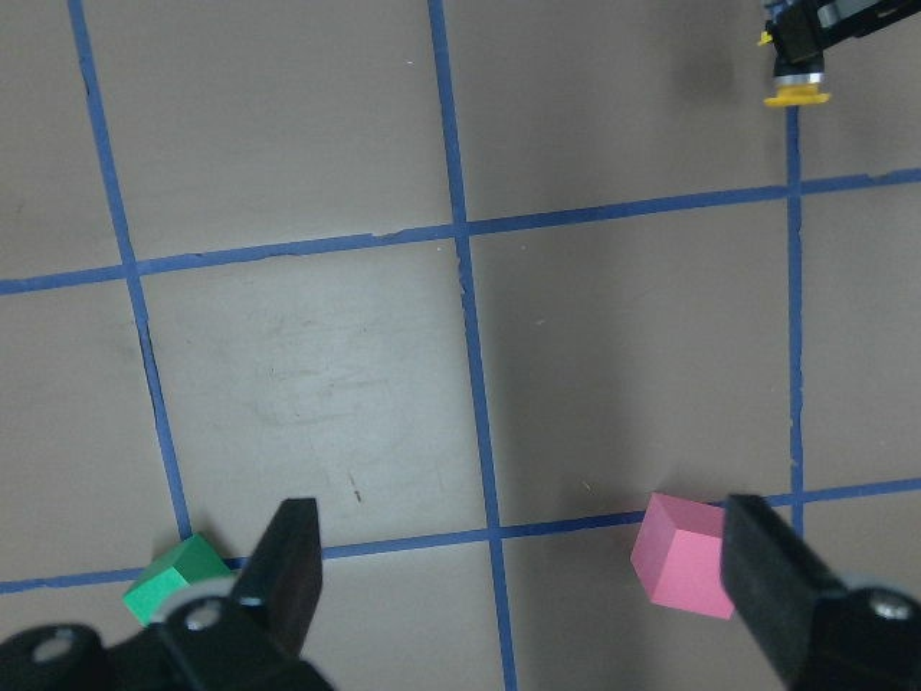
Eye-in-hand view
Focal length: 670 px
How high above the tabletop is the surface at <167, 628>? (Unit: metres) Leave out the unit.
0.393
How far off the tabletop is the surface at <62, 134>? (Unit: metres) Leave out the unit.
0.000
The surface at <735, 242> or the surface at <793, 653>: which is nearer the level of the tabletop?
surface at <735, 242>
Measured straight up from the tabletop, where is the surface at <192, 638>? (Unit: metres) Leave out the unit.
0.396
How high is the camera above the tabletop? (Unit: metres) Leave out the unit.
0.479
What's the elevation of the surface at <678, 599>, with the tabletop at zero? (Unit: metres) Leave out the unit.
0.052
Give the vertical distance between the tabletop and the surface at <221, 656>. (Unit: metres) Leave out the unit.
0.399
